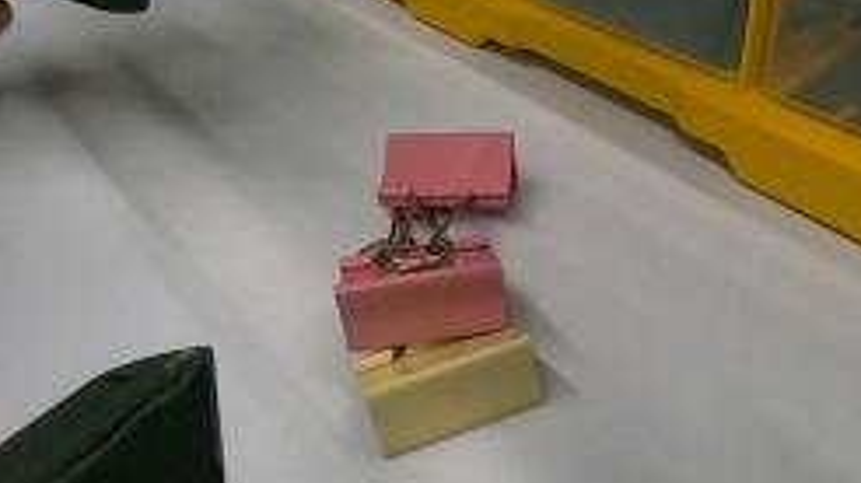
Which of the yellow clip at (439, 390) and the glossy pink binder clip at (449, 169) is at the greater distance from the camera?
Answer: The glossy pink binder clip.
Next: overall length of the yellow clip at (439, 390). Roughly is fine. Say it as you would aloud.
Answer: Four centimetres.
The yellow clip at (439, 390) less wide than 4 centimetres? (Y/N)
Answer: Y.
